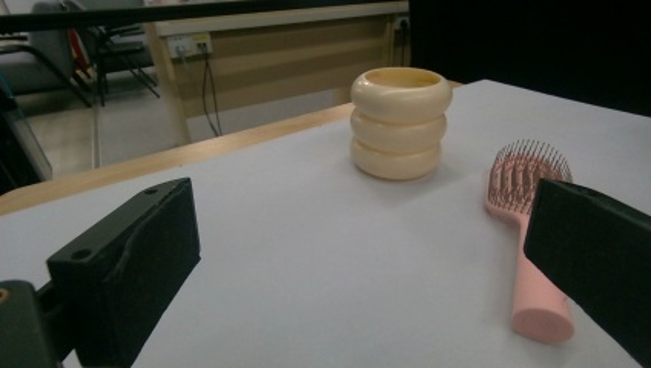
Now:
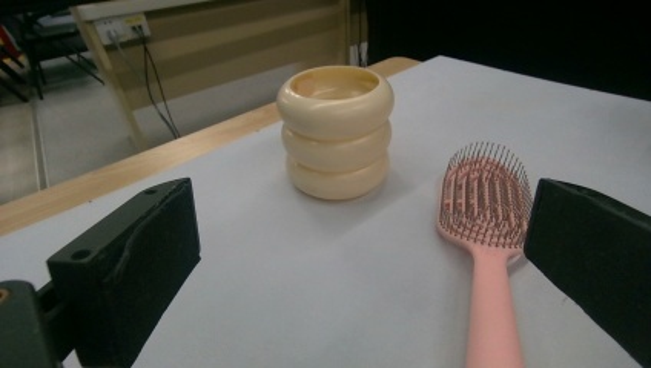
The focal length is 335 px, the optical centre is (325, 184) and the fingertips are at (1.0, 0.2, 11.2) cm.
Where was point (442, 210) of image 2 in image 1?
[490, 193]
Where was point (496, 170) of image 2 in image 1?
[540, 165]
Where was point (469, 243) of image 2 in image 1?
[515, 213]
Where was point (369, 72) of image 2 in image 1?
[430, 73]
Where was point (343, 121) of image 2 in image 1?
[407, 107]
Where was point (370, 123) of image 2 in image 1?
[431, 112]
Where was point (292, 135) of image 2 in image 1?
[360, 120]
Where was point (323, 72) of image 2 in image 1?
[390, 71]
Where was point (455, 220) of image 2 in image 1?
[502, 198]
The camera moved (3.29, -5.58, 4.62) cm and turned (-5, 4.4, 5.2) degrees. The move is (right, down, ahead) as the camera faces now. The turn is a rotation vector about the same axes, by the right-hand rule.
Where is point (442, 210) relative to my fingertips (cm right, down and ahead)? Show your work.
Match in image 1: (490, 193)
Lens distortion: small
With the camera's turn undone = (490, 193) rotated by (5, -4.4, -5.2) degrees = (458, 151)
Shift in y = 151 − 210 = -59 px
Pixels from centre = 151 − 184 = -33 px
Depth = (focal length × move down − pixels from centre × move ahead) / shift = (335 × (-5.58) − (-33) × 4.62) / (-59) = (-1869.3 − (-152.46)) / (-59) = -1716.84 / (-59) = 29.1 cm
Right of the camera = (x − centre x) × depth / focal length = (442 − 325) × 29.1 / 335 = 10.2 cm
Down from the camera = (y − centre y) × depth / focal length = (210 − 184) × 29.1 / 335 = 2.3 cm
Offset = (right, down, depth) − fingertips = (10.2, 2.3, 29.1) − (1.0, 0.2, 11.2) = (9.2, 2.1, 17.9) cm
Between the fingers? no
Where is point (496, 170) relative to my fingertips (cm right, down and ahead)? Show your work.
Match in image 1: (540, 165)
Lens distortion: small
With the camera's turn undone = (540, 165) rotated by (5, -4.4, -5.2) degrees = (504, 119)
Shift in y = 119 − 170 = -51 px
Pixels from centre = 119 − 184 = -65 px
Depth = (focal length × move down − pixels from centre × move ahead) / shift = (335 × (-5.58) − (-65) × 4.62) / (-51) = (-1869.3 − (-300.3)) / (-51) = -1569 / (-51) = 30.8 cm
Right of the camera ≈ 15.9 cm
Down from the camera ≈ -1.2 cm
Offset = (right, down, depth) − fingertips = (15.9, -1.2, 30.8) − (1.0, 0.2, 11.2) = (14.9, -1.4, 19.6) cm
Between the fingers? no
